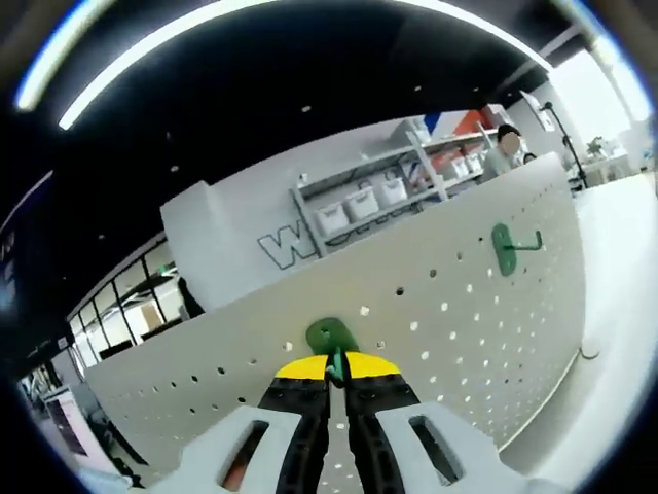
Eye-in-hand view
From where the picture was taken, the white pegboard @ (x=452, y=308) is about 0.13 m away.
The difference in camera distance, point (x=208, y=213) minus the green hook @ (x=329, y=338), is 2.20 m.
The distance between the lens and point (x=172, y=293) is 2.77 m.
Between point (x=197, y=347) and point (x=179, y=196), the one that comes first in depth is point (x=197, y=347).
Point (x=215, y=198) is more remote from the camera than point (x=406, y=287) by 2.33 m.
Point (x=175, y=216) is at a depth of 2.24 m.
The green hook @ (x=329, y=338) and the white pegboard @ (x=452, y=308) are 0.09 m apart.
